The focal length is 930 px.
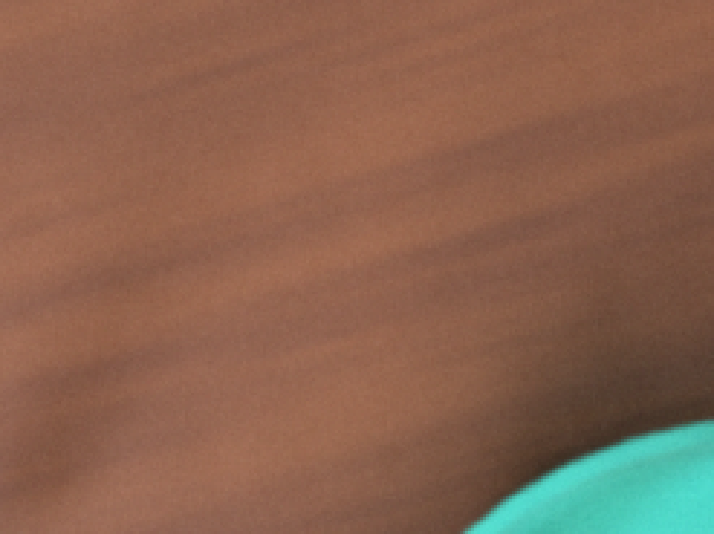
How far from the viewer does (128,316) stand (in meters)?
0.135

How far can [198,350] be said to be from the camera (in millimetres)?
138

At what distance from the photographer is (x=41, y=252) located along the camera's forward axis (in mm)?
131

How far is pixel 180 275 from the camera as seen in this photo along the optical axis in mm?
134

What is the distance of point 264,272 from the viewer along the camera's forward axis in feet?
0.443

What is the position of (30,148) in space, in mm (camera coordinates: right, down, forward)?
(-45, -16, 126)

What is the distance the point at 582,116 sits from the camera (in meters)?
0.131

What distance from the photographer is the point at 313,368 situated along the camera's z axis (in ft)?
0.462

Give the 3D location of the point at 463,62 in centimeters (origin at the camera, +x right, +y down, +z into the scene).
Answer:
(1.4, -2.7, 12.7)

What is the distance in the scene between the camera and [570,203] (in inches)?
5.33

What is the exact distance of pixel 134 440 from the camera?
0.143m
